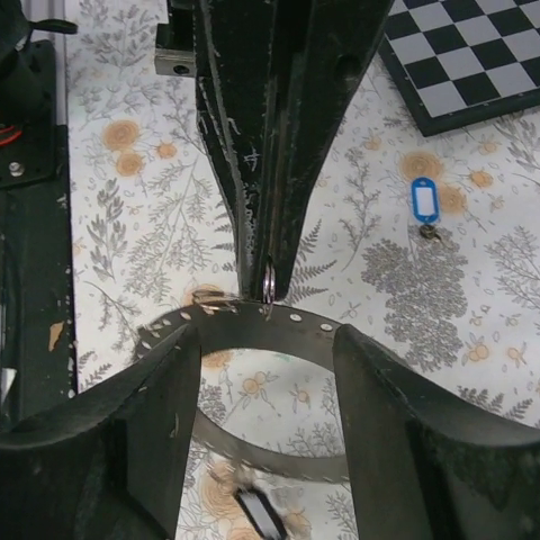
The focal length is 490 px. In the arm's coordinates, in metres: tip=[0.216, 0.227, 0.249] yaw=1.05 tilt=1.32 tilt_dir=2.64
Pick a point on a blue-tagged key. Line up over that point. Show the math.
Blue-tagged key: at (424, 186)
Where the gripper would land: (295, 437)
Error right in the image ≈ 0.125 m
Error up in the image ≈ 0.219 m
Image right, in the arm's axes = (cos(yaw), sin(yaw)) = (cos(1.05), sin(1.05)) = (0.498, 0.867)
Image up, in the arm's axes = (-sin(yaw), cos(yaw)) = (-0.867, 0.498)
Move = error right · image right + error up · image up = 0.125 · (0.498, 0.867) + 0.219 · (-0.867, 0.498) = (-0.128, 0.217) m
New position = tip + move = (0.216, 0.227) + (-0.128, 0.217) = (0.088, 0.444) m
Length of the move = √((-0.128)² + 0.217²) = 0.252 m
Lined up before moving (within 0.02 m)? 0.252 ≥ 0.02, so no
